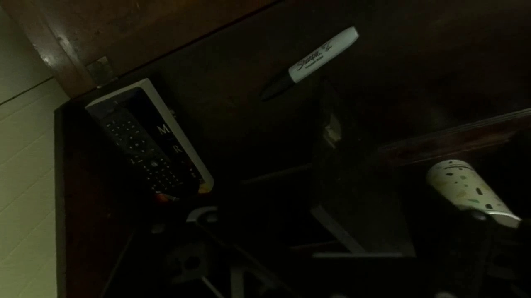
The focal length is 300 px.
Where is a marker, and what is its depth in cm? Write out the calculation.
Position in the image: (311, 64)
Edges: (260, 98), (357, 31)
Apparent size = √((357 - 260)² + (98 - 31)²) = 118 px
True size ≈ 14.1 cm
Distance = focal length × true size / apparent size = 300 × 14.1 / 118 = 35.8 cm
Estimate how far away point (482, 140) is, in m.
0.392
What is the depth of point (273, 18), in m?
0.351
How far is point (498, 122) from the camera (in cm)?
37.4
